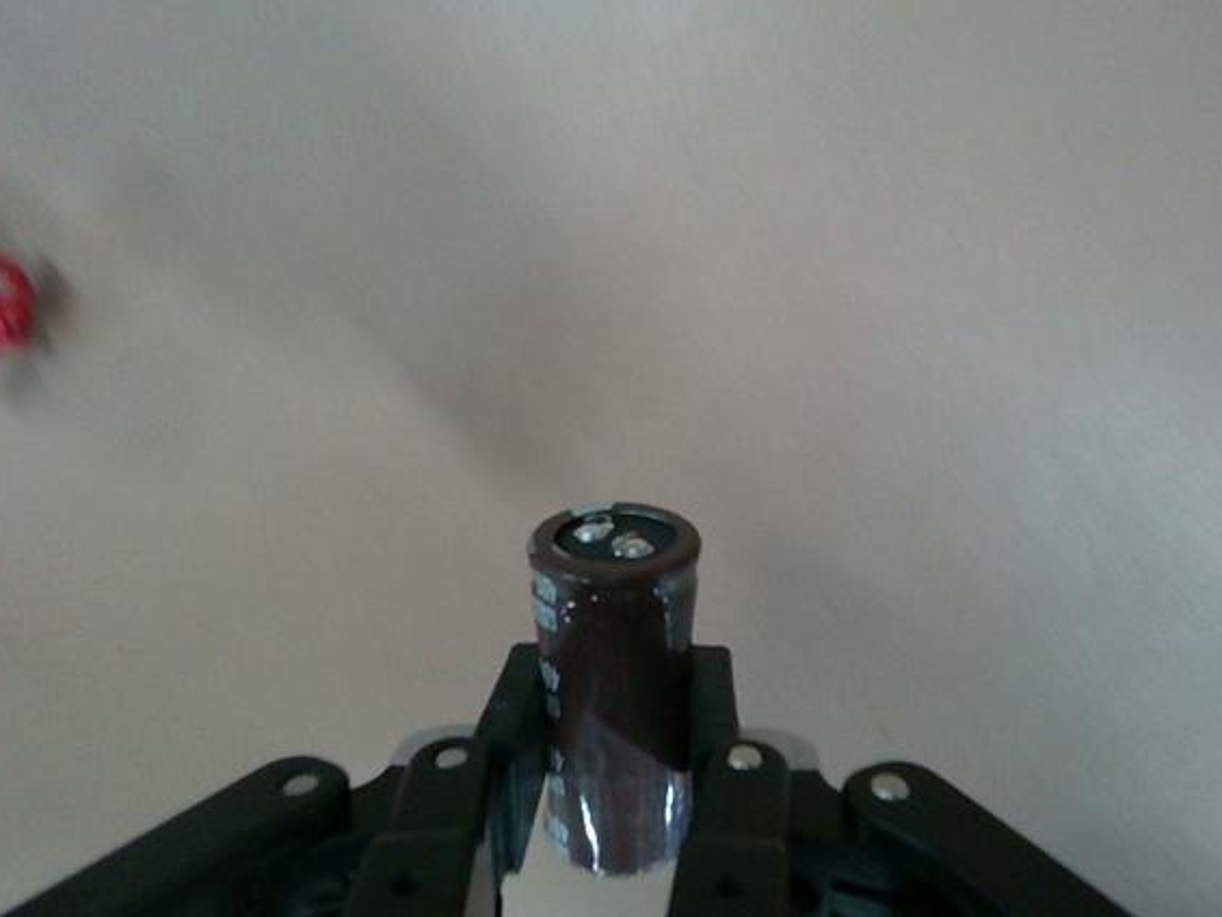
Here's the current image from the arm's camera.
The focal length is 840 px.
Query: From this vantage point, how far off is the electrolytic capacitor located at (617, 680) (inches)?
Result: 5.4 in.
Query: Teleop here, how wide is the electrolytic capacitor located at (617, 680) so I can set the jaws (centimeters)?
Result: 2.5 cm.
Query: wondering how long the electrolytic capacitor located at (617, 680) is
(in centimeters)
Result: 6.6 cm.
